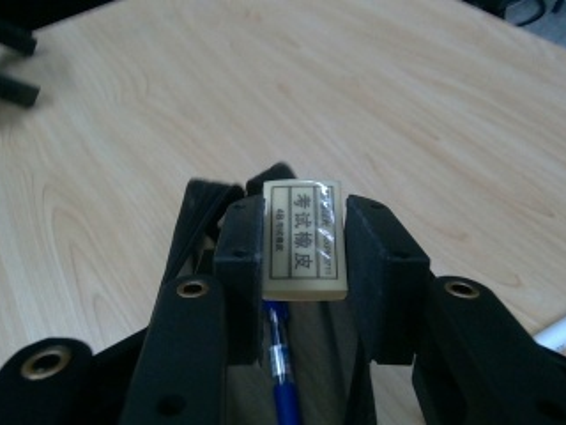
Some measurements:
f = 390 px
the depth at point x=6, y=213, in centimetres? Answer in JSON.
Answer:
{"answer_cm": 29.0}
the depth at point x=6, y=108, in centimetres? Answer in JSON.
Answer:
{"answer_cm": 36.4}
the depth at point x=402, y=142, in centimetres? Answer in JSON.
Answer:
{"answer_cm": 32.0}
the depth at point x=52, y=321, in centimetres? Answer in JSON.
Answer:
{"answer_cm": 23.9}
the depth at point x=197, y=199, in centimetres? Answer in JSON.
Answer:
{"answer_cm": 21.0}
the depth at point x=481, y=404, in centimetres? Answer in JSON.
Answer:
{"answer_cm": 5.2}
